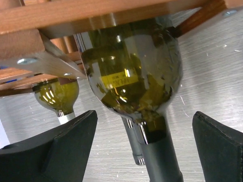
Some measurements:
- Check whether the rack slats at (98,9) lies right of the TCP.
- No
